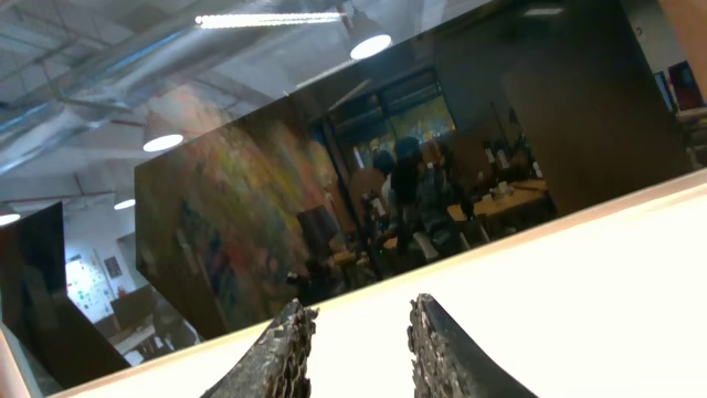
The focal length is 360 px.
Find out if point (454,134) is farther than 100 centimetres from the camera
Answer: No.
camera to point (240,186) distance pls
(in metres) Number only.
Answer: 0.852
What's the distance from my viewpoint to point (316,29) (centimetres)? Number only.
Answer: 80.7
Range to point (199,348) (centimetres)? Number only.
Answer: 85.3
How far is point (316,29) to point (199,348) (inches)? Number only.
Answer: 31.4
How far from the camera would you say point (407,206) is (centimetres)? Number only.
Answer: 76.4
